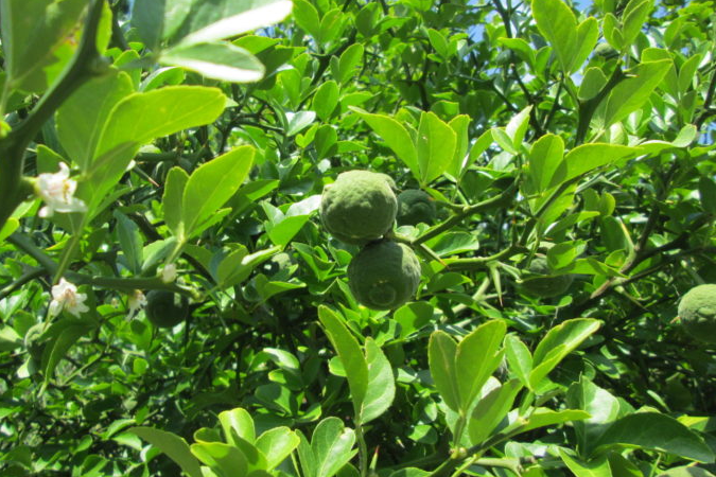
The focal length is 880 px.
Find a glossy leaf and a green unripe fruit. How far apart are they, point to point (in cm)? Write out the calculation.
Glossy leaf: at (656, 437), depth ≈ 39.8 cm
Green unripe fruit: at (359, 207), depth ≈ 42.9 cm
Offset across the image ≈ 16.8 cm
Depth offset = 42.9 - 39.8 = 3.1 cm
Total distance = √(offset across the image² + depth offset²) = √(16.8² + 3.1²) = 17.1 cm
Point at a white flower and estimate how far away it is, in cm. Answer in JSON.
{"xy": [57, 193], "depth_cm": 29.4}
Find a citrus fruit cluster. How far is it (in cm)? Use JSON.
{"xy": [371, 230], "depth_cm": 43.6}
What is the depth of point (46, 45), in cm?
27.5
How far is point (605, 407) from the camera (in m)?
0.426
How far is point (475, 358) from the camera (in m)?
0.359
